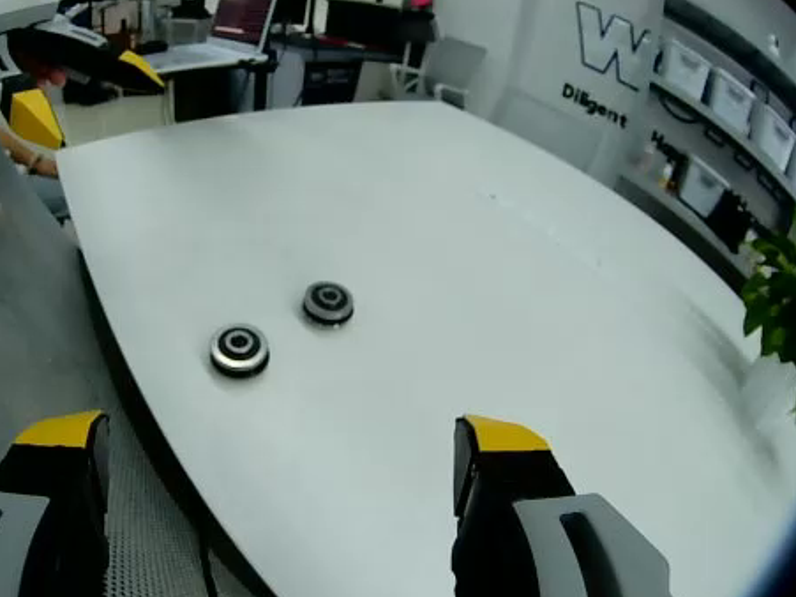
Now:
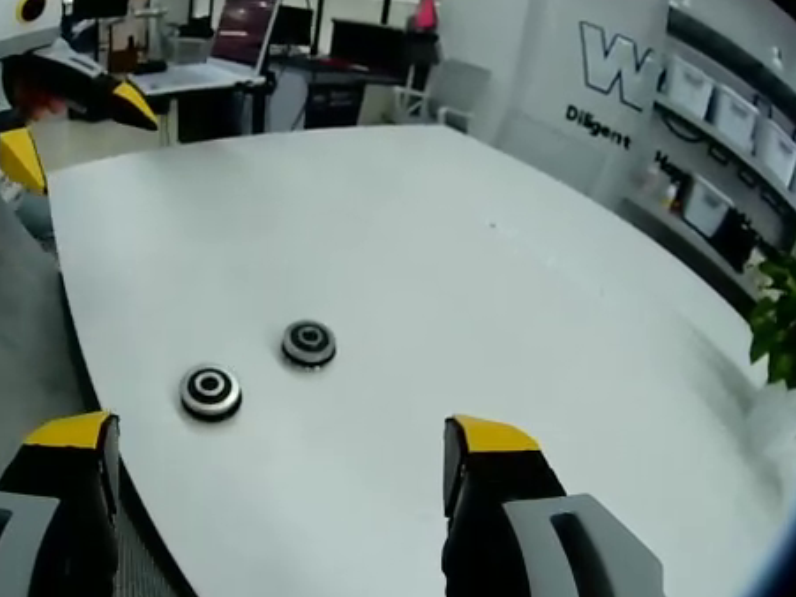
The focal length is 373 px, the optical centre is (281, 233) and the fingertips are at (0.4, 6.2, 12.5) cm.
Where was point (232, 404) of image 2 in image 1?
[260, 361]
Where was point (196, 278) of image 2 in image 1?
[214, 244]
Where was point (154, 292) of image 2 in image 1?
[173, 259]
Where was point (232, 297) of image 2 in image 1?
[250, 262]
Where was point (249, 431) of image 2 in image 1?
[277, 390]
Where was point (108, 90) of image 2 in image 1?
[114, 57]
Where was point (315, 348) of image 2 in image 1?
[334, 307]
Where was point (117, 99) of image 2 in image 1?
[124, 65]
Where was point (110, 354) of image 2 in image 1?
[135, 319]
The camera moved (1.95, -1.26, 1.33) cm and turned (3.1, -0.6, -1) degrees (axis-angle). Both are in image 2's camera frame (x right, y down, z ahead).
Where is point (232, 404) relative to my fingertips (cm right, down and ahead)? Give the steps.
Match in image 1: (260, 361)
Lens distortion: too large to triangulate
Depth: about 22.9 cm
Right of the camera: about -3.3 cm
Down from the camera: about 11.4 cm
Offset = (right, down, depth) - fingertips = (-3.3, 11.4, 22.9) - (0.4, 6.2, 12.5) = (-3.7, 5.2, 10.4) cm
Would the fingertips close on that exact spot? no
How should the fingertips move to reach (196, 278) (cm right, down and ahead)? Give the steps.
Match in image 1: (214, 244)
Lens distortion: too large to triangulate
Depth: about 35.7 cm
Right of the camera: about -8.3 cm
Down from the camera: about 4.4 cm
Offset = (right, down, depth) - fingertips = (-8.3, 4.4, 35.7) - (0.4, 6.2, 12.5) = (-8.7, -1.8, 23.2) cm
Would the fingertips close on that exact spot? no
